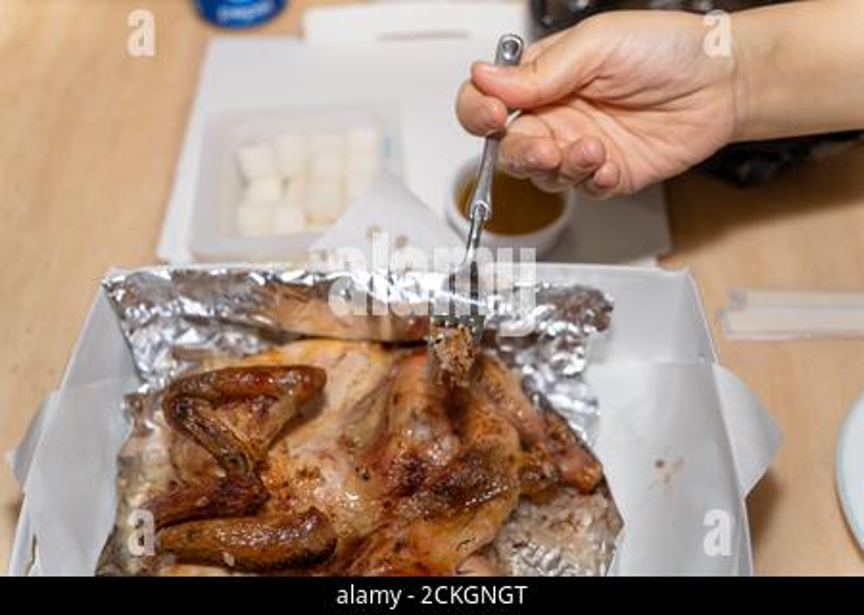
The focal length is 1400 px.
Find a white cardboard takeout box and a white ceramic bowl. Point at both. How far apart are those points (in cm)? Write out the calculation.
White cardboard takeout box: pixel (638, 444), depth ~ 65.0 cm
White ceramic bowl: pixel (500, 239), depth ~ 69.9 cm
Difference in the image plane ~ 11.5 cm
Depth difference = 69.9 - 65.0 = 4.9 cm
Straight-line distance = sqrt(difference in the image plane**2 + depth difference**2) = sqrt(11.5**2 + 4.9**2) = 12.5 cm
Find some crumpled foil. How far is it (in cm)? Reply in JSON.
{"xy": [390, 314], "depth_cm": 63.6}
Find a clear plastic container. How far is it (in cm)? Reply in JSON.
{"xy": [233, 179], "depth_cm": 76.7}
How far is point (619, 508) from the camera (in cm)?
63.6
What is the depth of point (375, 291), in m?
0.635
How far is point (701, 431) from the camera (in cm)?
61.6
